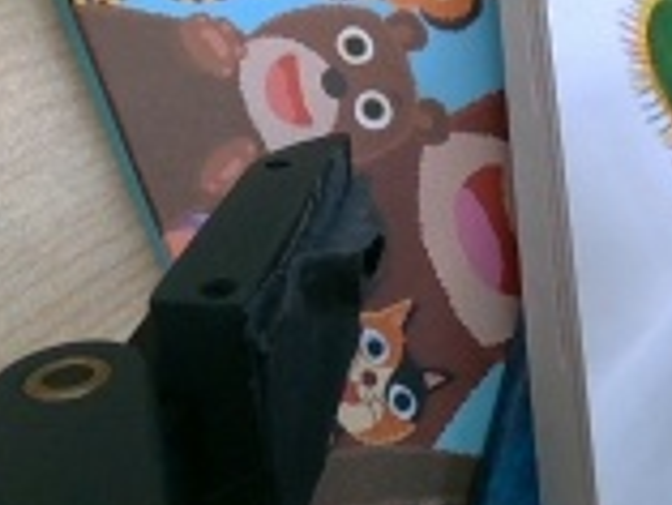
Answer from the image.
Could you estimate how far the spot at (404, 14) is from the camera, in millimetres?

~137 mm.

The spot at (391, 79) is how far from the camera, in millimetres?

~135 mm.

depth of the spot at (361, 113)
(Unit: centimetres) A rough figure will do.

~13 cm.

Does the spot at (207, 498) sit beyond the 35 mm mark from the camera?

Yes.

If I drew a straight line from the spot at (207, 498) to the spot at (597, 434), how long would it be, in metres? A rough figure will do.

~0.06 m.

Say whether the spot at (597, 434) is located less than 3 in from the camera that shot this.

No.

